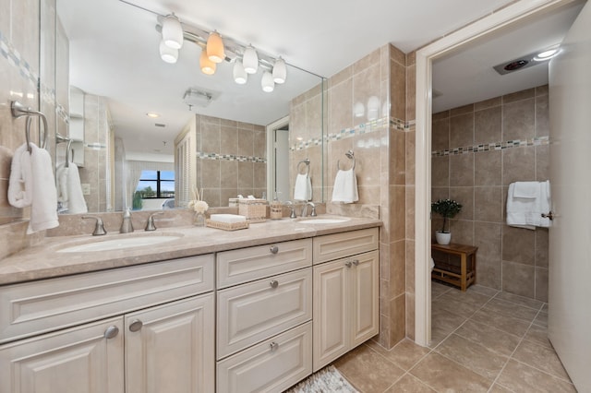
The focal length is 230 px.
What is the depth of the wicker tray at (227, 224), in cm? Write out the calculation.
Edge pixels: (205, 224), (249, 226)
Actual span ≈ 24.1 cm
Span in pixels = sqrt((249 - 205)^2 + (226 - 224)^2) = 44 px
Depth = focal length * actual span / span in pixels = 230 * 24.1 / 44 = 126.0 cm
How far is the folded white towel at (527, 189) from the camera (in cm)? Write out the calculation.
Edge pixels: (513, 189), (539, 189)
Actual span ≈ 25.2 cm
Span in pixels = 539 - 513 = 26 px
Depth = focal length * actual span / span in pixels = 230 * 25.2 / 26 = 222.9 cm
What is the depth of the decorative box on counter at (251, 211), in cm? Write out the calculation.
Edge pixels: (238, 210), (267, 210)
Actual span ≈ 20.3 cm
Span in pixels = 267 - 238 = 29 px
Depth = focal length * actual span / span in pixels = 230 * 20.3 / 29 = 161.0 cm
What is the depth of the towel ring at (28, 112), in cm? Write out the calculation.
Edge pixels: (11, 101), (46, 138)
Actual span ≈ 17.9 cm
Span in pixels = sqrt((46 - 11)^2 + (138 - 101)^2) = 51 px
Depth = focal length * actual span / span in pixels = 230 * 17.9 / 51 = 80.7 cm
